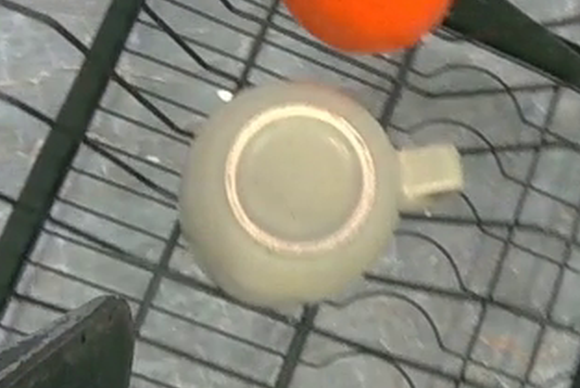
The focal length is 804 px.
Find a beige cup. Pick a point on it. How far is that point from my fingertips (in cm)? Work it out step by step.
Where the fingertips would meet: pixel (359, 315), depth ~ 14.9 cm
Beige cup: pixel (291, 192), depth ~ 21.5 cm
Forward = object depth - fingertip depth = 21.5 - 14.9 = 6.6 cm
Right of the fingertips ~ -1.9 cm
Down from the fingertips ~ -2.5 cm
Straight-line distance = sqrt(forward**2 + right**2 + down**2) = sqrt(6.6**2 + (-1.9)**2 + (-2.5)**2) = 7.3 cm
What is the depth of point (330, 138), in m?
0.219
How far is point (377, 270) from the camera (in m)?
0.464
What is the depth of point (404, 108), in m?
0.466
